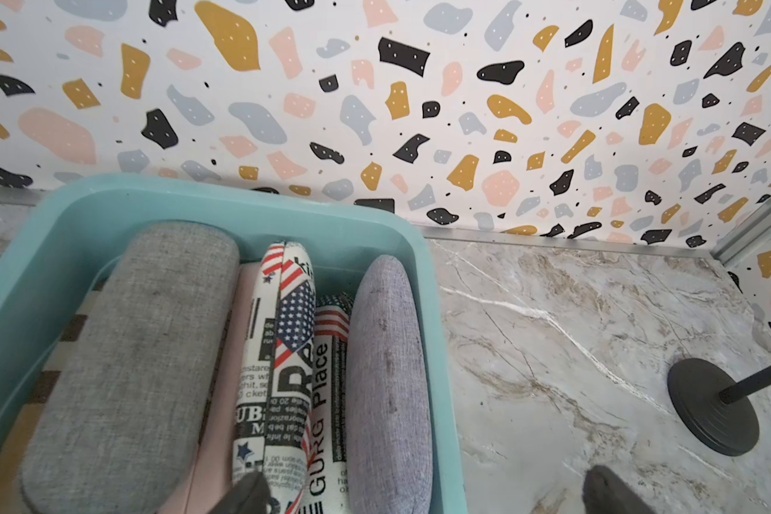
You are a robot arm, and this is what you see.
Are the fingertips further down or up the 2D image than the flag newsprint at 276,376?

Down.

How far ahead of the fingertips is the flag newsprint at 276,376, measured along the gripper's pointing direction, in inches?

Around 3.9 inches.

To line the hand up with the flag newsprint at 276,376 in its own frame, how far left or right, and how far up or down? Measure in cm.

7.7 centimetres left; 5.5 centimetres down.

